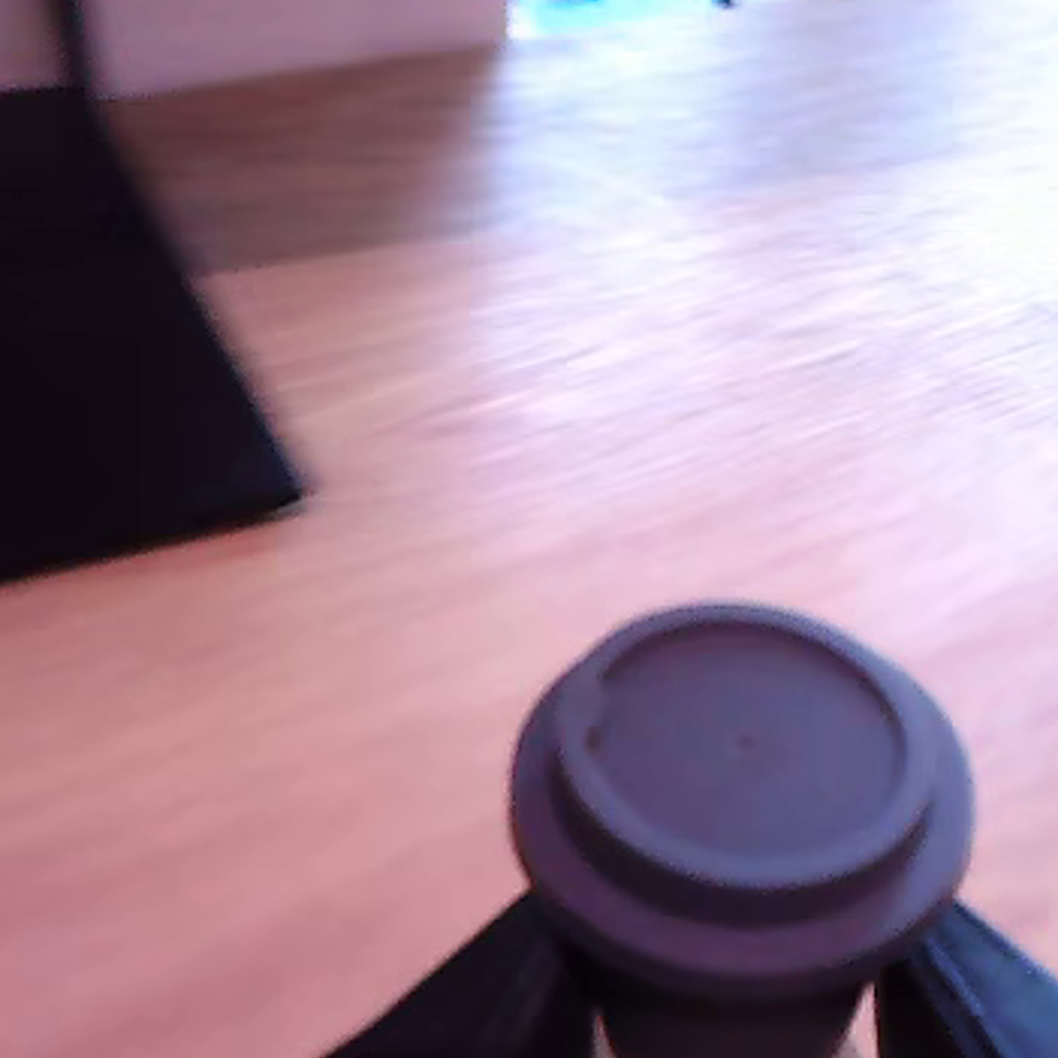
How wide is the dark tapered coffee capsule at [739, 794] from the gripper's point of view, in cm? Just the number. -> 3.2
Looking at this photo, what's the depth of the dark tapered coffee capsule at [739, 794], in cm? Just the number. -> 10.1
